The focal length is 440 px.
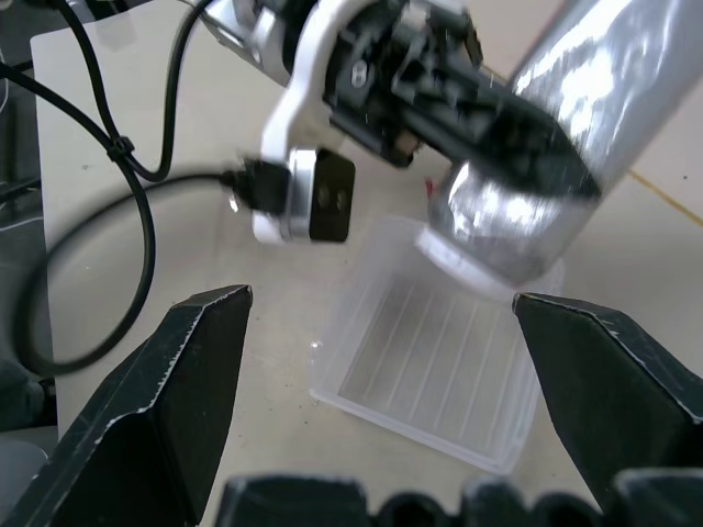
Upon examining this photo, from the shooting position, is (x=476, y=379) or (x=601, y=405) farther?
(x=476, y=379)

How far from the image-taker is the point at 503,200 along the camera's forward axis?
0.139 metres

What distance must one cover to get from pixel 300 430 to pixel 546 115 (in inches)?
7.40

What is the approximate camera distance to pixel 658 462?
0.201 ft

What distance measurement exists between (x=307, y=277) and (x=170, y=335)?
0.716ft

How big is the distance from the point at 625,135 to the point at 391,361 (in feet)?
0.535

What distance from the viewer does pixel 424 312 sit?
0.265 meters

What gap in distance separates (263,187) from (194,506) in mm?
111

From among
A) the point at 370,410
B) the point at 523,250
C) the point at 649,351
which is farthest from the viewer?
the point at 370,410

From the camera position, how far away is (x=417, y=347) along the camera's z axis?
25.2 centimetres

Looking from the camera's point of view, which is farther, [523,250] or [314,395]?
[314,395]

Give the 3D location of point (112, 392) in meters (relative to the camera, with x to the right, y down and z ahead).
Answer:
(-0.033, 0.018, 0.060)

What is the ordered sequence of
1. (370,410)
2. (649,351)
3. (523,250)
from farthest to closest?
(370,410)
(523,250)
(649,351)

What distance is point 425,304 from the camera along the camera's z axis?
0.268m

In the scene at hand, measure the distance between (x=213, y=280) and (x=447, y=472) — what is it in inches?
7.22

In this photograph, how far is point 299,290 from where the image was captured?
282mm

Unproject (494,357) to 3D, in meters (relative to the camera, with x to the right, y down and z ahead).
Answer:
(0.083, 0.053, 0.243)

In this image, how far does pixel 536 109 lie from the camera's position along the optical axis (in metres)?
0.129

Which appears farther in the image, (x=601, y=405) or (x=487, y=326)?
(x=487, y=326)

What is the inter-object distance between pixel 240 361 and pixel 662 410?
0.074 meters

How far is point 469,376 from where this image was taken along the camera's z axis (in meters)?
0.238

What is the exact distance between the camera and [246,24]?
0.189 m

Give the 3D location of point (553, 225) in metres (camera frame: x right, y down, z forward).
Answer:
(0.065, -0.012, 0.137)
